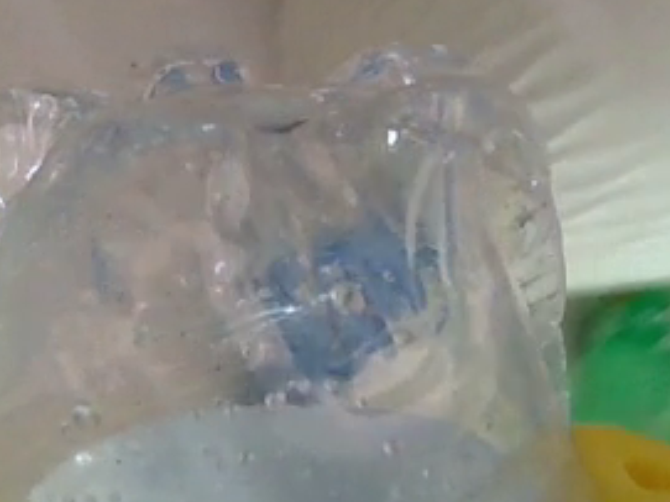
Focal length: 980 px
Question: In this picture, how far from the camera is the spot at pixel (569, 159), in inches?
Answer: It's 12 inches away.

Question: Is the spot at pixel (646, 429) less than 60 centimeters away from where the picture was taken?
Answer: yes

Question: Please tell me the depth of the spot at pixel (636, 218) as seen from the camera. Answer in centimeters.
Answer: 31 centimeters from the camera.

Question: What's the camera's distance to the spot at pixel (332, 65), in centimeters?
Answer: It's 38 centimeters away.

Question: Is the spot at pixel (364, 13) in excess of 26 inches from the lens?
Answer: no

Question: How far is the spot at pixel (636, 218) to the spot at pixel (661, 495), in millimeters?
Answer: I'd say 241 millimeters.

